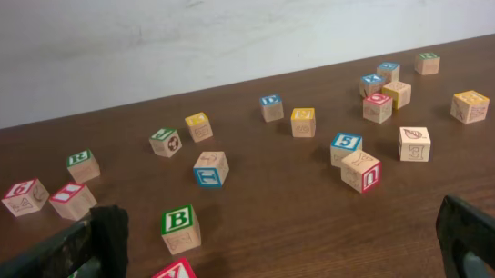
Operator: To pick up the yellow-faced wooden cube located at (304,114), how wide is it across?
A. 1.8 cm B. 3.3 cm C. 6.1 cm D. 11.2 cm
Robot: B
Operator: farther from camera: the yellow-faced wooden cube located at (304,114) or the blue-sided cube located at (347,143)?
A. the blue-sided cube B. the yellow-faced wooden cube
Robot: B
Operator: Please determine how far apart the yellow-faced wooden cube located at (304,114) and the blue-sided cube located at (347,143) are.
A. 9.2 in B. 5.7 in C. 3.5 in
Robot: C
